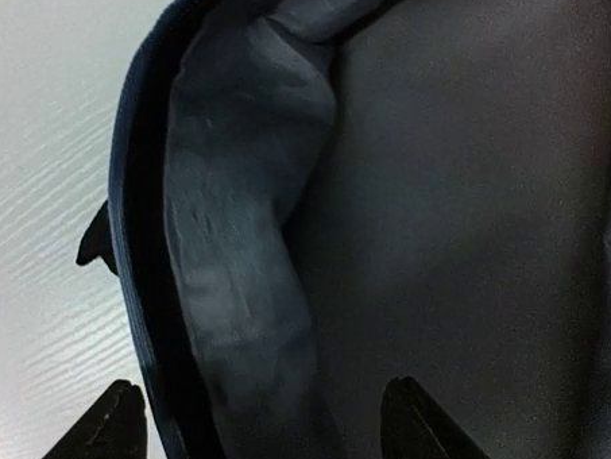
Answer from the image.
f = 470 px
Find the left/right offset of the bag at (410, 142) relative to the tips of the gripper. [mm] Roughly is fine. right by 55 mm
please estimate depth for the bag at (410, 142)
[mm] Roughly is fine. 179 mm
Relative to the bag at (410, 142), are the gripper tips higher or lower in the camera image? lower
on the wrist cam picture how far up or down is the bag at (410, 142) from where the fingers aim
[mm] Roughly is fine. up by 17 mm
